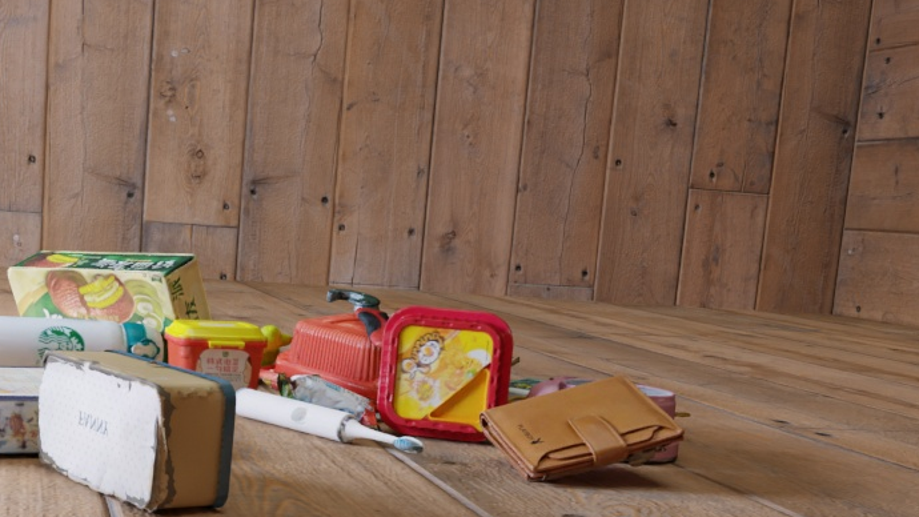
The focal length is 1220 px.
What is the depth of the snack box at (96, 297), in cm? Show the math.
Opposite edges: (15, 303), (208, 307)
Actual span ~ 21.8 cm
Span in pixels = sqrt((208 - 15)**2 + (307 - 303)**2) = 193 px
Depth = focal length * actual span / span in pixels = 1220 * 21.8 / 193 = 137.8 cm
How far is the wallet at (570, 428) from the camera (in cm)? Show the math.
Opposite edges: (501, 451), (665, 410)
Actual span ~ 13.5 cm
Span in pixels = sqrt((665 - 501)**2 + (451 - 410)**2) = 169 px
Depth = focal length * actual span / span in pixels = 1220 * 13.5 / 169 = 97.5 cm
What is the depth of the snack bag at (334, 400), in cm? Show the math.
Opposite edges: (277, 376), (375, 412)
Actual span ~ 9.4 cm
Span in pixels = sqrt((375 - 277)**2 + (412 - 376)**2) = 104 px
Depth = focal length * actual span / span in pixels = 1220 * 9.4 / 104 = 110.3 cm
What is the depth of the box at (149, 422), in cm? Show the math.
Opposite edges: (38, 428), (234, 428)
Actual span ~ 13.1 cm
Span in pixels = 234 - 38 = 196 px
Depth = focal length * actual span / span in pixels = 1220 * 13.1 / 196 = 81.5 cm
